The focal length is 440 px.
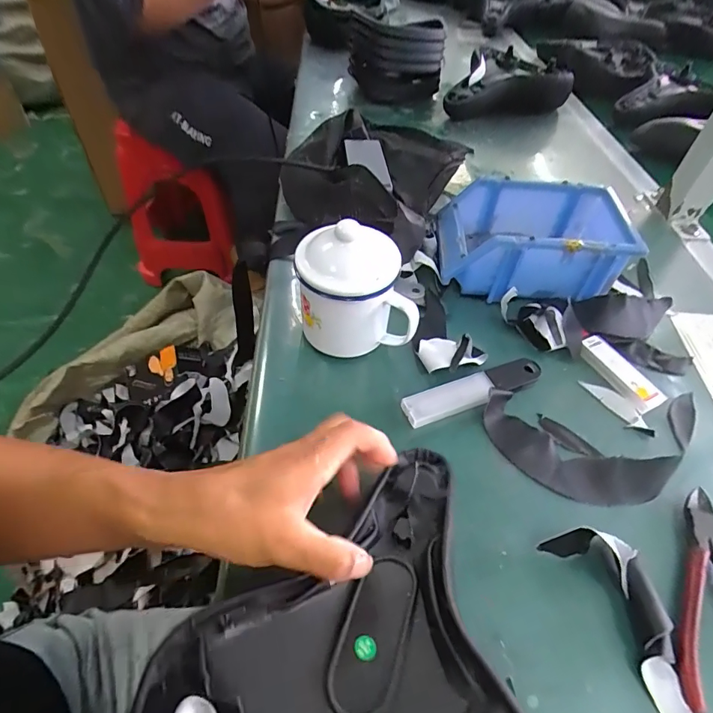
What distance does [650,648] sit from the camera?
0.843ft

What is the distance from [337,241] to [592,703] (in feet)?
1.098

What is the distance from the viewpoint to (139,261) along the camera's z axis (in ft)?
5.521

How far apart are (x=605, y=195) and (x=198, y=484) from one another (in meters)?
0.506

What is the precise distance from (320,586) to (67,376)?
82.1cm

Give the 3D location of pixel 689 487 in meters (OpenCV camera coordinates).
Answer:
(0.247, 0.098, 0.330)

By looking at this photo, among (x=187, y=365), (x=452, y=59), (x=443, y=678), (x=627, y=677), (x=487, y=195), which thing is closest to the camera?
(x=443, y=678)

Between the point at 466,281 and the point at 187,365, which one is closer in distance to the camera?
the point at 466,281

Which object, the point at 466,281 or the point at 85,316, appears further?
the point at 85,316

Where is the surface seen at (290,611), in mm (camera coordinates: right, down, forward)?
(-34, 130, 227)

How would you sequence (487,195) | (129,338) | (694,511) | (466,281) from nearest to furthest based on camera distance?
(694,511) → (466,281) → (487,195) → (129,338)

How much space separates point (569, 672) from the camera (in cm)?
25.9

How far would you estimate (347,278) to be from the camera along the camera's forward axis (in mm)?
339

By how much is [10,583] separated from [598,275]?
1085 millimetres

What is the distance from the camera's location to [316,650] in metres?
0.221

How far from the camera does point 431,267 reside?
1.534 feet

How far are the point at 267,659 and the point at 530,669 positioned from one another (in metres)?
0.155

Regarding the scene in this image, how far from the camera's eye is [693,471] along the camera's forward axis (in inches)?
13.43

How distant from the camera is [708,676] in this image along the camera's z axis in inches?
10.48

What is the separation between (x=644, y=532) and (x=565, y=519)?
5.4cm

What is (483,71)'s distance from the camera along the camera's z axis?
83.8cm

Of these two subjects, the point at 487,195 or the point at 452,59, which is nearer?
the point at 487,195

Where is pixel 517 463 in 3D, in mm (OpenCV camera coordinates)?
(123, 82, 342)
